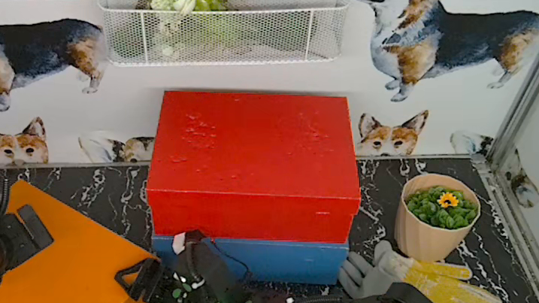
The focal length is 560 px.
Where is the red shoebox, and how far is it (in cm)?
(288, 162), 93.2 cm
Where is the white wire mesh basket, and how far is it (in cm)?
(277, 13), 85.7 cm
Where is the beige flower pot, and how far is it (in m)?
(437, 213), 0.993 m
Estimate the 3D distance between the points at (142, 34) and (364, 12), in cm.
41.3
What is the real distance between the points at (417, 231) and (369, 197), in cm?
19.8
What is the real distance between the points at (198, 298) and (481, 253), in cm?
63.7
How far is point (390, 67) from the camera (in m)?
1.116
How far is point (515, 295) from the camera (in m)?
1.026
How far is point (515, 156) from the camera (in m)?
1.230
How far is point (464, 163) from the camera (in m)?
1.249
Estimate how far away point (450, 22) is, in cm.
104.0
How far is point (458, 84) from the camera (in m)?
1.139
